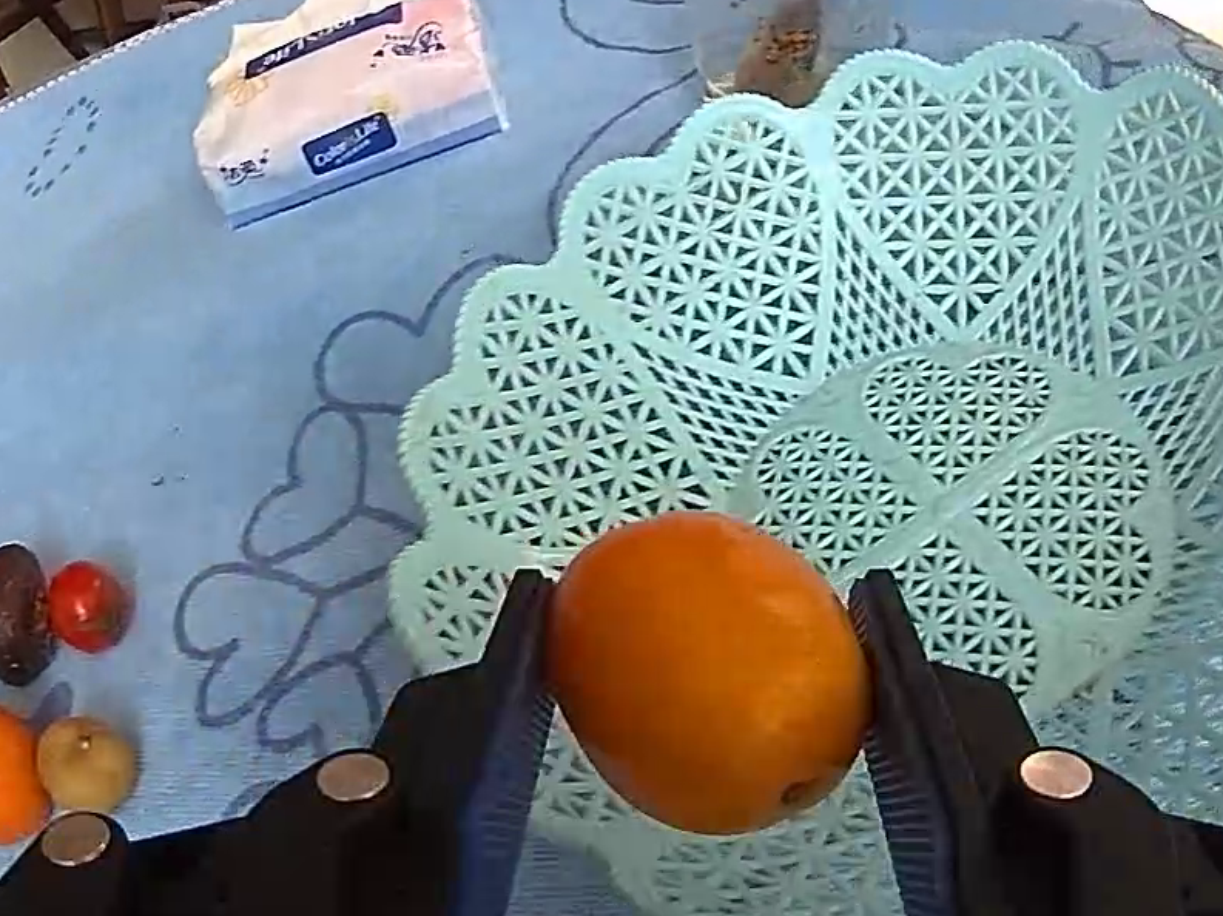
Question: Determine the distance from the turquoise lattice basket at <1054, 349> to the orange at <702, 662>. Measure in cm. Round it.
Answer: Estimated: 16 cm.

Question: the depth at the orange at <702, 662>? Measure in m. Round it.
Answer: It's 0.10 m away.

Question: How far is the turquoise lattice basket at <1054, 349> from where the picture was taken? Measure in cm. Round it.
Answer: Roughly 23 cm.

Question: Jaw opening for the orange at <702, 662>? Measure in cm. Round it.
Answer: It's about 3 cm across.

